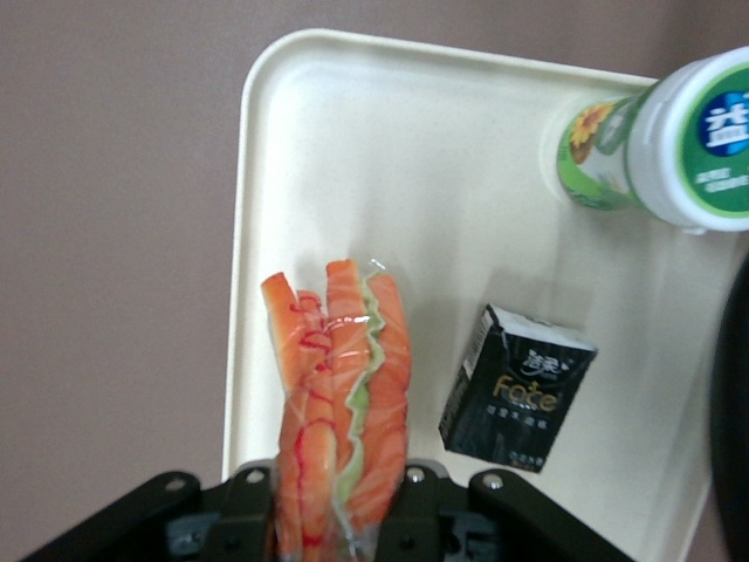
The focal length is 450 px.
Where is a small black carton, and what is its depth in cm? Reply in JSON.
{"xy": [519, 386], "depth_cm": 21.1}
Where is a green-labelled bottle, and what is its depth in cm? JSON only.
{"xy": [660, 148], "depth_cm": 13.5}
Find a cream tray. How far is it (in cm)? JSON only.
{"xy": [385, 152], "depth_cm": 21.2}
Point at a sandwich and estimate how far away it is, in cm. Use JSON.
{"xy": [339, 397], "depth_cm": 13.1}
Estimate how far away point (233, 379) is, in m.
0.228
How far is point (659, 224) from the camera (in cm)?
22.3
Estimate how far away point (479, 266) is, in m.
0.226
